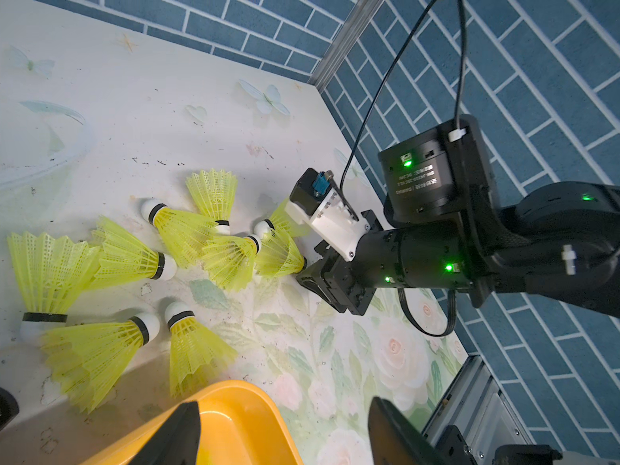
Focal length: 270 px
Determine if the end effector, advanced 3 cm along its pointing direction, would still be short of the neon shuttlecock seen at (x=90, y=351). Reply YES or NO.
YES
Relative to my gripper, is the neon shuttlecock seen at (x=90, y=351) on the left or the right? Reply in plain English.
Relative to my fingers, the neon shuttlecock seen at (x=90, y=351) is on my left.
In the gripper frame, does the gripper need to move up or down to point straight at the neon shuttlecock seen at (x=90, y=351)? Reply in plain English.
To aim directly at the neon shuttlecock seen at (x=90, y=351), the end effector must shift, in its own frame, down.
